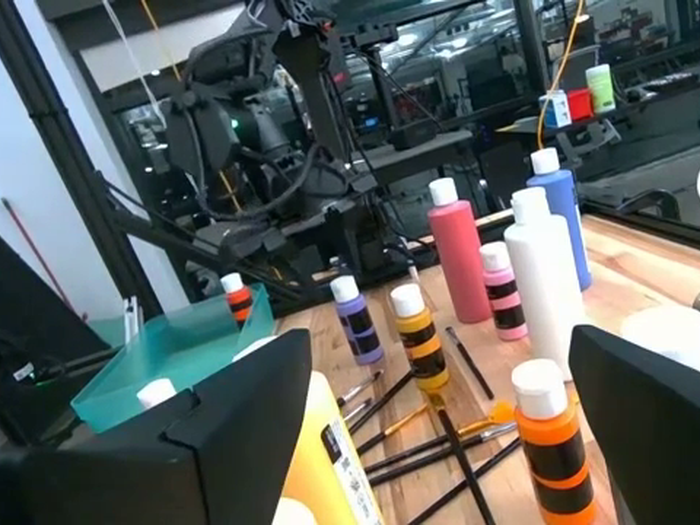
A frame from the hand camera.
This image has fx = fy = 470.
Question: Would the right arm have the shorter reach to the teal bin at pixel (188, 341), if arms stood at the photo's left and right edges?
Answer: no

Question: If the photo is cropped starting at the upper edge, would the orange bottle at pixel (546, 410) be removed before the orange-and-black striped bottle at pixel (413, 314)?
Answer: no

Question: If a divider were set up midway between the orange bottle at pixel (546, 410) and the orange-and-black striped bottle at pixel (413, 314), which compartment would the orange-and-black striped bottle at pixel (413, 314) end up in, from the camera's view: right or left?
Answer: left

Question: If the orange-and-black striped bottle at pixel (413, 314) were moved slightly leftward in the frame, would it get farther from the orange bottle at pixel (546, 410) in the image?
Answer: yes

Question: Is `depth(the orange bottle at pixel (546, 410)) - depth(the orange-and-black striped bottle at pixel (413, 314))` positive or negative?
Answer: negative

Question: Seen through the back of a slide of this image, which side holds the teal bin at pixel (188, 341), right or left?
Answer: right

